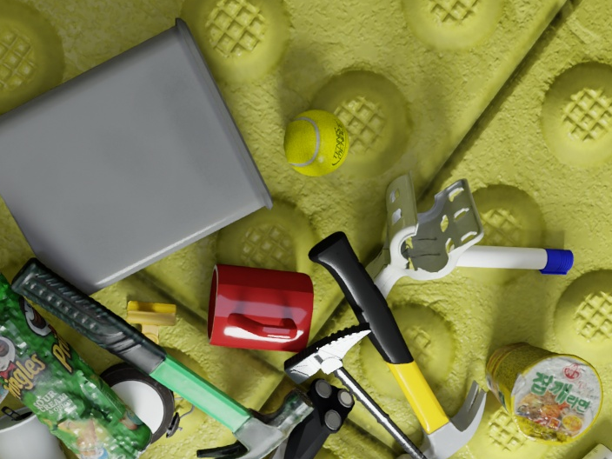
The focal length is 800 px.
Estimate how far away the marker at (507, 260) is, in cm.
87.2
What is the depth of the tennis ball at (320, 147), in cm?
79.8
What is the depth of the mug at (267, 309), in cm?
80.1
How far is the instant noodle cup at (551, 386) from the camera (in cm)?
85.9
